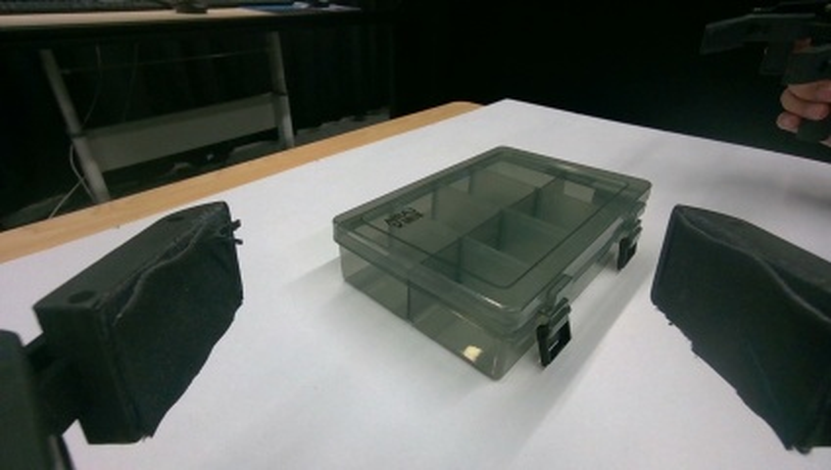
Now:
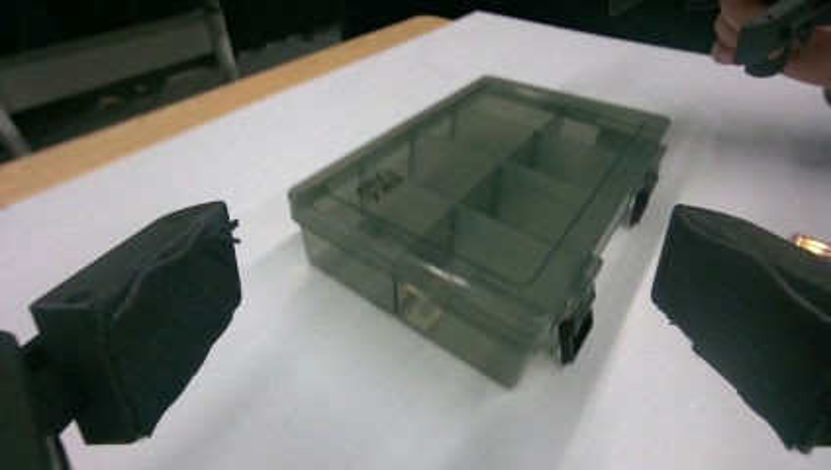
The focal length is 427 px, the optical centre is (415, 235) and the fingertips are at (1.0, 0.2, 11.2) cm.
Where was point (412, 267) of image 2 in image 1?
[422, 273]
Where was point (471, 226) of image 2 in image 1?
[473, 250]
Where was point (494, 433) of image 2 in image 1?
[478, 411]
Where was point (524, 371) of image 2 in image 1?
[509, 367]
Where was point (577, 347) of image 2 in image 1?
[555, 353]
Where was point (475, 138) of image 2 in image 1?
[487, 191]
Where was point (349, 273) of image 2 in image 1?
[377, 288]
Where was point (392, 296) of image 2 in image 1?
[406, 302]
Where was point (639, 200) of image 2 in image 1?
[623, 247]
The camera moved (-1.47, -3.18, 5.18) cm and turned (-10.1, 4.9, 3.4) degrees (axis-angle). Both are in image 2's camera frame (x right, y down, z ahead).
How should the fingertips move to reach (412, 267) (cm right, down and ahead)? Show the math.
Same point in image 1: (422, 273)
Lens distortion: small
With the camera's turn undone = (422, 273) rotated by (10.1, -4.9, -3.4) degrees = (385, 198)
Shift in y = 198 - 267 = -69 px
Pixels from centre = 198 - 235 = -37 px
Depth = (focal length * move down - pixels from centre * move ahead) / shift = (427 * (-3.18) - (-37) * 5.18) / (-69) = (-1357.86 - (-191.66)) / (-69) = -1166.2 / (-69) = 16.9 cm
Right of the camera = (x - centre x) * depth / focal length = (412 - 415) * 16.9 / 427 = -0.1 cm
Down from the camera = (y - centre y) * depth / focal length = (267 - 235) * 16.9 / 427 = 1.3 cm
From the fingertips = (right, down, depth) - fingertips = (-0.1, 1.3, 16.9) - (1.0, 0.2, 11.2) = (-1.1, 1.1, 5.7) cm
Would closing now pinch that exact spot? no
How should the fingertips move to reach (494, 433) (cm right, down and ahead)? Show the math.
Same point in image 1: (478, 411)
Lens distortion: small
With the camera's turn undone = (478, 411) rotated by (10.1, -4.9, -3.4) degrees = (446, 324)
Shift in y = 324 - 433 = -109 px
Pixels from centre = 324 - 235 = 89 px
Depth = (focal length * move down - pixels from centre * move ahead) / shift = (427 * (-3.18) - 89 * 5.18) / (-109) = (-1357.86 - 461.02) / (-109) = -1818.88 / (-109) = 16.7 cm
Right of the camera = (x - centre x) * depth / focal length = (494 - 415) * 16.7 / 427 = 3.1 cm
Down from the camera = (y - centre y) * depth / focal length = (433 - 235) * 16.7 / 427 = 7.7 cm
From the fingertips = (right, down, depth) - fingertips = (3.1, 7.7, 16.7) - (1.0, 0.2, 11.2) = (2.1, 7.5, 5.5) cm
Would closing now pinch that exact spot? no
